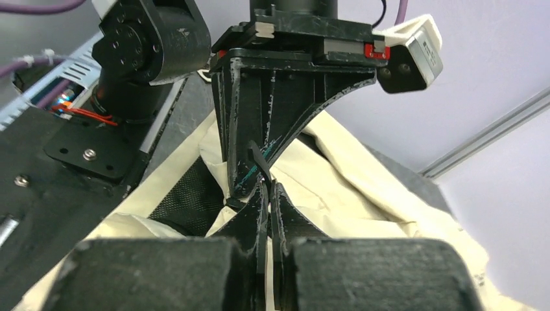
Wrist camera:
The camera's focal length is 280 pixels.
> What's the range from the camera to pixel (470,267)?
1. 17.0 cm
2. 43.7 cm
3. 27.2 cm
2
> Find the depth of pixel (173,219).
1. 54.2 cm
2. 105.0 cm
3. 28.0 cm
3
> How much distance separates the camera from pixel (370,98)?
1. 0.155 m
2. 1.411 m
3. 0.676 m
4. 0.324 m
3
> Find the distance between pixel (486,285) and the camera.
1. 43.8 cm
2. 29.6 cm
1
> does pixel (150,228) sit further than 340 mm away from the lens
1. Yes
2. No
2
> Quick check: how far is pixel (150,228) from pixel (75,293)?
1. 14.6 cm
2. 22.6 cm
2
